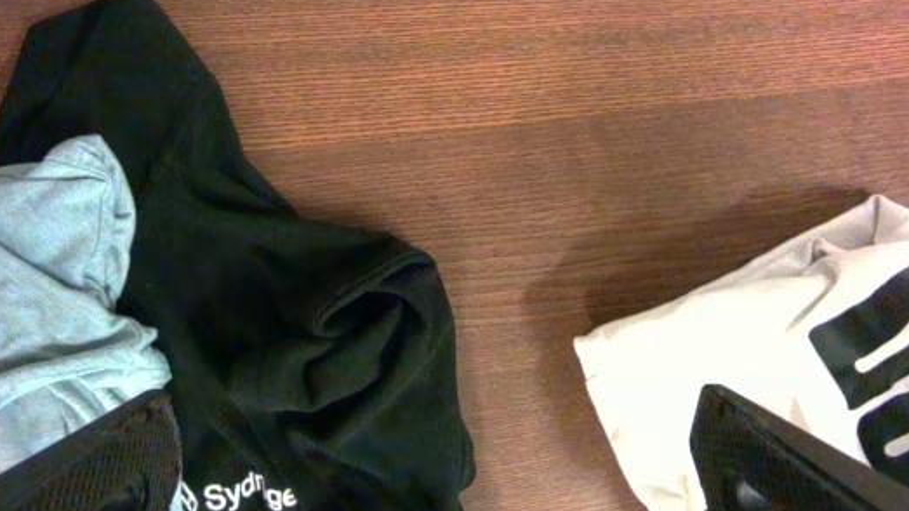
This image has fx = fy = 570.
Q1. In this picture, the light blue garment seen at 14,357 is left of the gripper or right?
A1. Left, judging by the image.

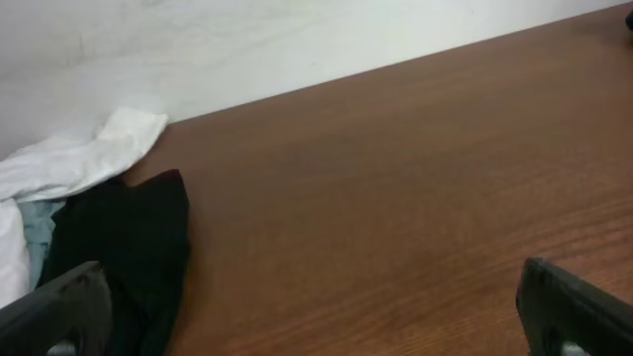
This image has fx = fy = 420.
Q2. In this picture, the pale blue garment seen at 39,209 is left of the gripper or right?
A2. Left, judging by the image.

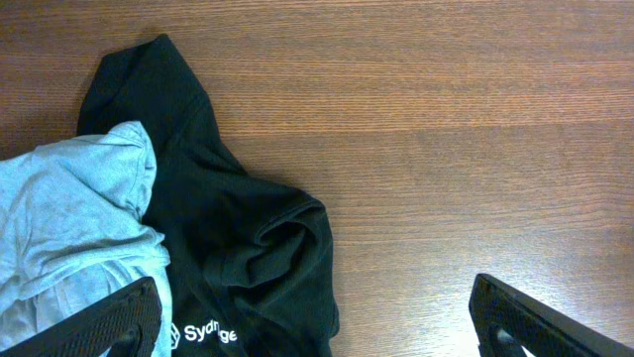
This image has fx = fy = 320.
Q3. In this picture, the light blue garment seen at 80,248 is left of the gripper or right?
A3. Left, judging by the image.

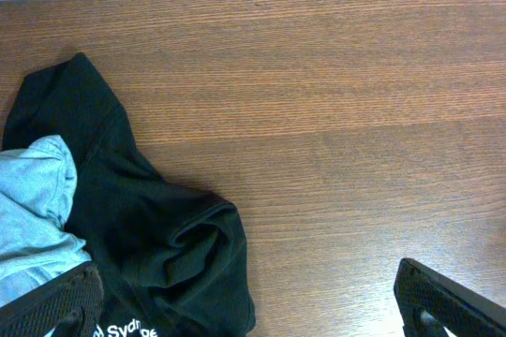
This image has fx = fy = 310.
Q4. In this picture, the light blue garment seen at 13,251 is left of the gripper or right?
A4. Left, judging by the image.

